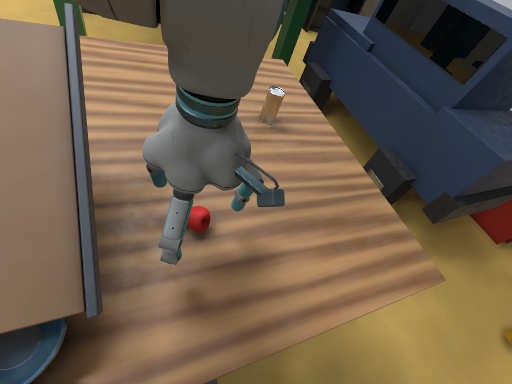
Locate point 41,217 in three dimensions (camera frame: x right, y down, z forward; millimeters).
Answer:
(-230, 27, 273)

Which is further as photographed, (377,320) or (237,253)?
(377,320)

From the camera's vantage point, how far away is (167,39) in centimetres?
17.7

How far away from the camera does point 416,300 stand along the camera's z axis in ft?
4.936

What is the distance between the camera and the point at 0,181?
26.8 cm

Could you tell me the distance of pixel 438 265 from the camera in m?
1.722

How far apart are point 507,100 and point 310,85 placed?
4.367 feet

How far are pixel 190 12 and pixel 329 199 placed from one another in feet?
1.656

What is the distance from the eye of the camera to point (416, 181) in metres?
1.612

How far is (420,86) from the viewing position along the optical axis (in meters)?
1.583

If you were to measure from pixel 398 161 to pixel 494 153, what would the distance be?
0.483 m

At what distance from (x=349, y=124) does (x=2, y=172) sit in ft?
8.774

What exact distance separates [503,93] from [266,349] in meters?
2.002

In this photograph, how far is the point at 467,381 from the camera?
1292 millimetres

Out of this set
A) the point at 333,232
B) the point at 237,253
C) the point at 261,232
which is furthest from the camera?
the point at 333,232

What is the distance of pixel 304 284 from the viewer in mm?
448

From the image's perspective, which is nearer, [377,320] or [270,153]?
[270,153]

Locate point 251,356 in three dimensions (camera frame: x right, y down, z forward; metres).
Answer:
(-0.006, 0.232, 0.359)

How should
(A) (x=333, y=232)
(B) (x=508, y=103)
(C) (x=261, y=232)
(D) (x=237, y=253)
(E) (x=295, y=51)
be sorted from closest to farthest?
(D) (x=237, y=253), (C) (x=261, y=232), (A) (x=333, y=232), (B) (x=508, y=103), (E) (x=295, y=51)

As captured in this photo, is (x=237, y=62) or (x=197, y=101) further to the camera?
(x=197, y=101)

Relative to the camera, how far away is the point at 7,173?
0.893ft

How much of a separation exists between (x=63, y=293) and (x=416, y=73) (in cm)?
198.5

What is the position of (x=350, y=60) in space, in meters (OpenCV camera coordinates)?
(0.731, -1.018, 1.974)
